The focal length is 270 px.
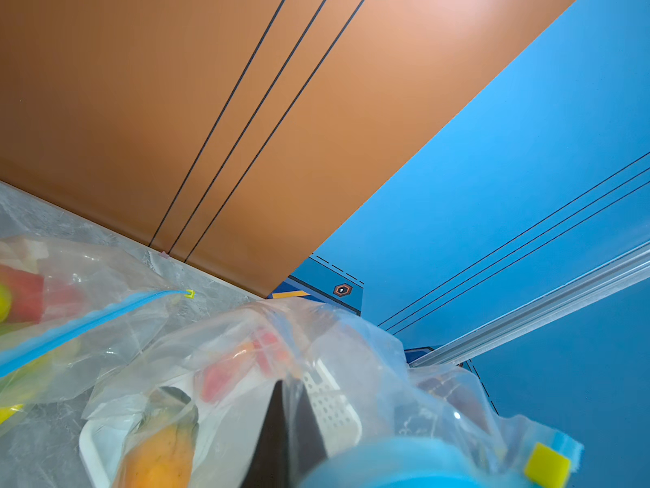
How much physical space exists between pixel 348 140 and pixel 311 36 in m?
0.14

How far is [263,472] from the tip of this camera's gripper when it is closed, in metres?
0.04

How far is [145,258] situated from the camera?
457 mm

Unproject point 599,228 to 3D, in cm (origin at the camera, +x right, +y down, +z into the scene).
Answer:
(55.7, -3.0, 63.8)

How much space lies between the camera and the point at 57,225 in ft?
1.24

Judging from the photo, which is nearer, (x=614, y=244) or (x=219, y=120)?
(x=219, y=120)

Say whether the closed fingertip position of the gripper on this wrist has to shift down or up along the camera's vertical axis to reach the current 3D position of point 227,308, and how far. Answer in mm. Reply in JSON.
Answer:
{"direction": "down", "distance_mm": 71}

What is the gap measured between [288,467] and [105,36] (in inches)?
17.60

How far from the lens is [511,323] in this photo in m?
0.81

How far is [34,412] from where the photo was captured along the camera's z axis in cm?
26.2

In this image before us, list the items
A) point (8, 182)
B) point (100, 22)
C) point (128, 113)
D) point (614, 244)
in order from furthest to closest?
1. point (614, 244)
2. point (8, 182)
3. point (128, 113)
4. point (100, 22)

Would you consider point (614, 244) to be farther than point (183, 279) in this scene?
Yes

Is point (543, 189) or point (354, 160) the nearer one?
point (354, 160)

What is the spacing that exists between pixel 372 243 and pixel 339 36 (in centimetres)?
35.4

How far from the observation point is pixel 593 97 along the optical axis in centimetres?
45.1

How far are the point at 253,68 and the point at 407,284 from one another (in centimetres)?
54.5

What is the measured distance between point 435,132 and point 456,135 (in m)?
0.04

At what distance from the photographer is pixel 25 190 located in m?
0.39

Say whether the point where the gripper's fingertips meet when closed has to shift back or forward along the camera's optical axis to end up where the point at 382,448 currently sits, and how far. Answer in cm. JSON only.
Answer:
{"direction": "back", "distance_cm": 2.5}

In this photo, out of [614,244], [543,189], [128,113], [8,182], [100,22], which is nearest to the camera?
[100,22]

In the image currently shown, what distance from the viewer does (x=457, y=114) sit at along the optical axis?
43.2cm

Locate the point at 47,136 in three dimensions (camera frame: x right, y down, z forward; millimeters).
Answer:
(-406, -148, 348)

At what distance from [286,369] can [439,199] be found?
499 millimetres

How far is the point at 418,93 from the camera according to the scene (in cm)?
40.4

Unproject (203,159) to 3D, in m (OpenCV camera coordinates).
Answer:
(-0.196, -0.127, 0.414)

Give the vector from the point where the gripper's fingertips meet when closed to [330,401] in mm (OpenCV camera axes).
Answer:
(13, 5, 6)

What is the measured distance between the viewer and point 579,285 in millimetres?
738
